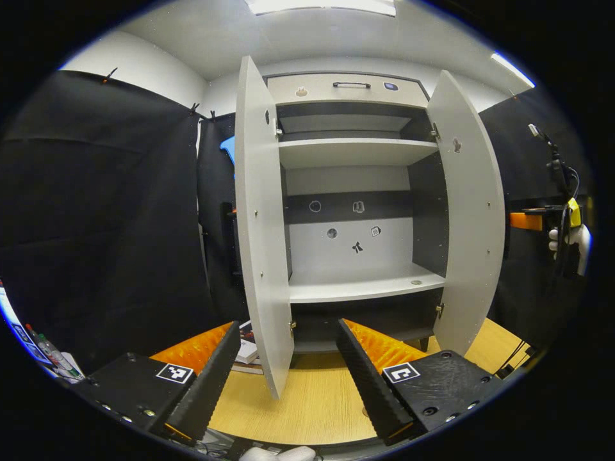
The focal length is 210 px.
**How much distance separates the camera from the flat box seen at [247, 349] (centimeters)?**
Roughly 54.4 cm.

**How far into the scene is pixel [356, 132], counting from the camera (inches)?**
Roughly 27.3 in.

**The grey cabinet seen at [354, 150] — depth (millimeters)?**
Roughly 540 mm.

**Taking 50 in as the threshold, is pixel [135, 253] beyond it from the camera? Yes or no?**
No.

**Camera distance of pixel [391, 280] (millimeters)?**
Roughly 562 mm.

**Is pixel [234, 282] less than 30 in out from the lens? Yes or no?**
No.

